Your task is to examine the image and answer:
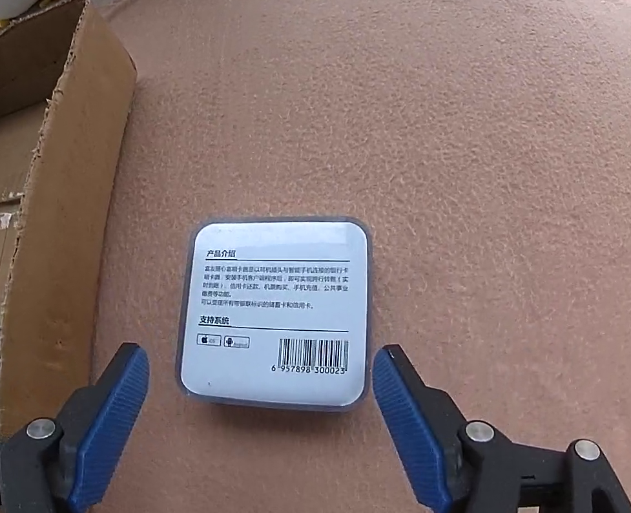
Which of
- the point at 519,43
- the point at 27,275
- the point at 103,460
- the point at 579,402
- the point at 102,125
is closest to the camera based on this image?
the point at 103,460

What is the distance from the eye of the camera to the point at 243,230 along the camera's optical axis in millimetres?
152

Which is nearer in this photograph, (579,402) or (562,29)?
(579,402)

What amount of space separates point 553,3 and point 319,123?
212 mm

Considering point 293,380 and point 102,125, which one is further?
point 102,125

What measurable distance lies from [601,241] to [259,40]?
218mm

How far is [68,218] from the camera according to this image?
13.9 centimetres

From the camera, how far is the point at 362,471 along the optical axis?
0.461 ft

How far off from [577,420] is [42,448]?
18.9 cm

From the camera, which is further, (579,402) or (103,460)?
(579,402)

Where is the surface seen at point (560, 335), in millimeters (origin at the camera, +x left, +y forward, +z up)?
(-108, 149, -34)

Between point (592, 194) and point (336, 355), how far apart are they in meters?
0.15

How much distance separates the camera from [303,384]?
0.13m

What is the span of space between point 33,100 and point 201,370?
0.23m

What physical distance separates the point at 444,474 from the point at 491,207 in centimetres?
13.1

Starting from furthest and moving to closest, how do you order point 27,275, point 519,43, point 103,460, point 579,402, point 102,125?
1. point 519,43
2. point 102,125
3. point 579,402
4. point 27,275
5. point 103,460

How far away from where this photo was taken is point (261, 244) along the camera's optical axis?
14.8 cm

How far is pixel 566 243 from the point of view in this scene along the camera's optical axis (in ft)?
0.52

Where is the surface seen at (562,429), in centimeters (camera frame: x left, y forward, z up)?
(-10.9, 13.6, -7.4)

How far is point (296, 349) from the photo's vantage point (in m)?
0.13

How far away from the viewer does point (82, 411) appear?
0.238 feet

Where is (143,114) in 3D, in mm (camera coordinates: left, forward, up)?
(97, 203, 82)

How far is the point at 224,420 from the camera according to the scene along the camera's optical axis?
151 mm
